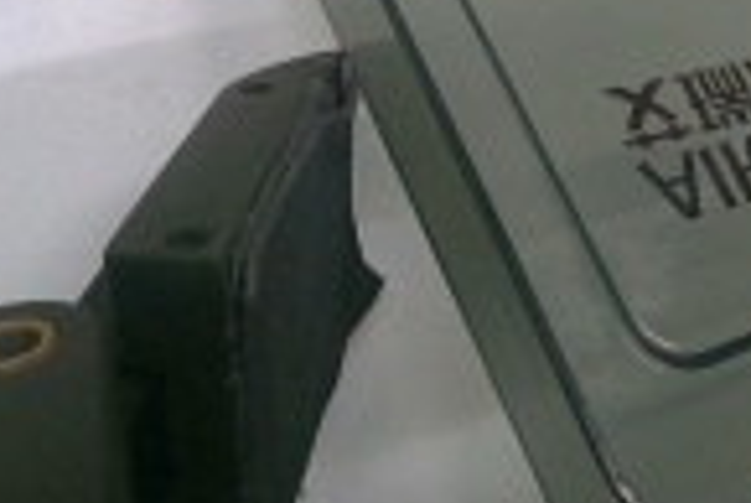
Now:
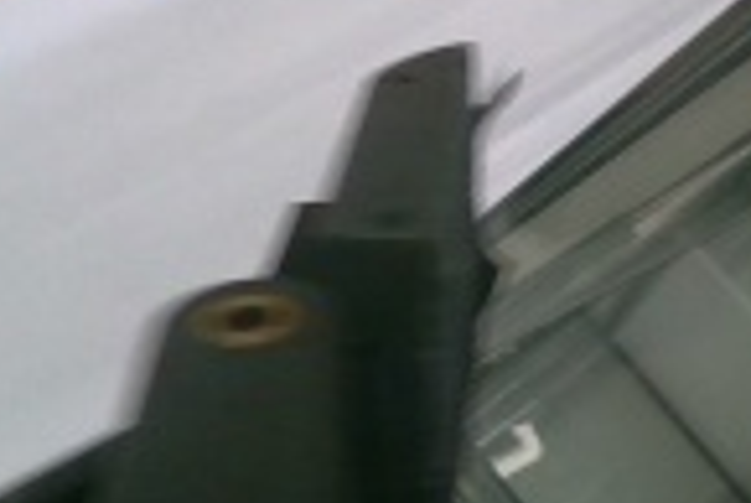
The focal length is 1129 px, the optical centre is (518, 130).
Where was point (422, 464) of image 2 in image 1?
on the gripper
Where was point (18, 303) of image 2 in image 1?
out of view
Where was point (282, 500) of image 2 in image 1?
on the gripper
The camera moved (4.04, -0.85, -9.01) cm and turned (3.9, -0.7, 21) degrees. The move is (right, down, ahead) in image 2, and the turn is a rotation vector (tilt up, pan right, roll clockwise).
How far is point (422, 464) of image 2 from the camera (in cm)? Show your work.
In image 1: it moves with the camera, so can't triangulate
Depth by eye ~ 8.0 cm
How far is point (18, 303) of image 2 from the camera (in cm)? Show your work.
In image 1: out of view, so can't triangulate
Depth by eye ~ 19.3 cm
